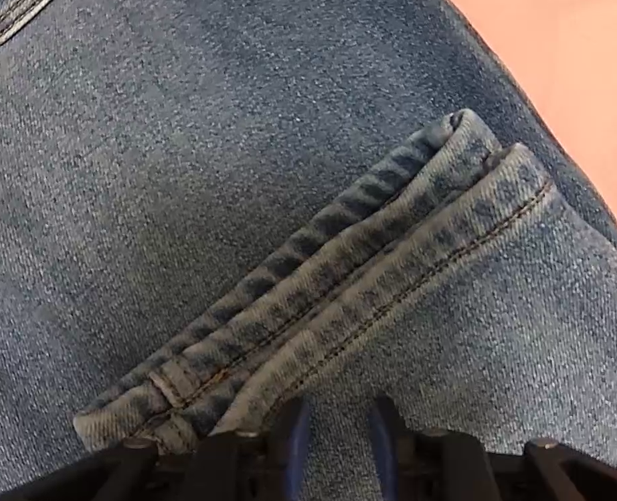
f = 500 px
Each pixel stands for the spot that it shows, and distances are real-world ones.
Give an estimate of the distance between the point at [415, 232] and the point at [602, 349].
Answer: 71 mm
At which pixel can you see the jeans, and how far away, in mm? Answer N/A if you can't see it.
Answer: [144, 173], 154 mm
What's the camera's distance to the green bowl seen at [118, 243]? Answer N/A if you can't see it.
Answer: N/A
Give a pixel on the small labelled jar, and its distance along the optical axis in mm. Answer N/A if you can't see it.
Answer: N/A
